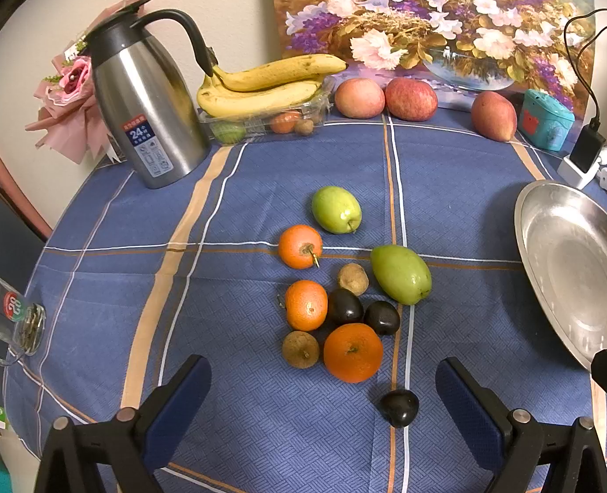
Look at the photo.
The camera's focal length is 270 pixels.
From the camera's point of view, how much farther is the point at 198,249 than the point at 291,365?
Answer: 0.081 metres.
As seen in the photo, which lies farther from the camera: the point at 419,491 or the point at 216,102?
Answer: The point at 216,102.
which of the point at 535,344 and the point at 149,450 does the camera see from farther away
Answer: The point at 535,344.
